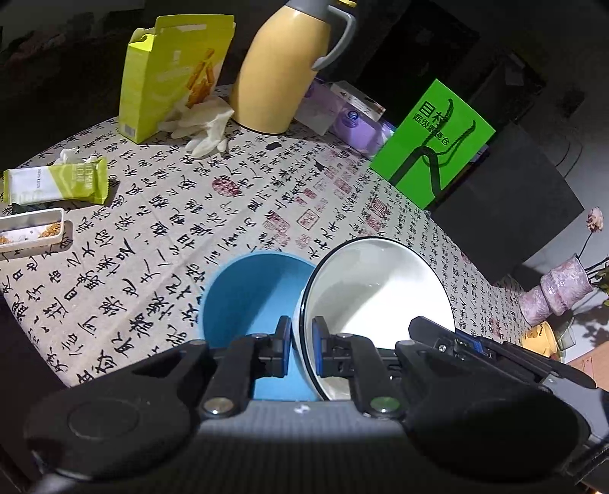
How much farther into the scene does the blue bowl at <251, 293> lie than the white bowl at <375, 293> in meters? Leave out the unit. 0.095
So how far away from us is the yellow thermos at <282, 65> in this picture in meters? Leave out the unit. 0.434
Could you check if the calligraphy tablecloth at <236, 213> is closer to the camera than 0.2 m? no
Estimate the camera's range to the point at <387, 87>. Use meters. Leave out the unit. 3.895
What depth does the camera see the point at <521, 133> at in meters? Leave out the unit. 0.463
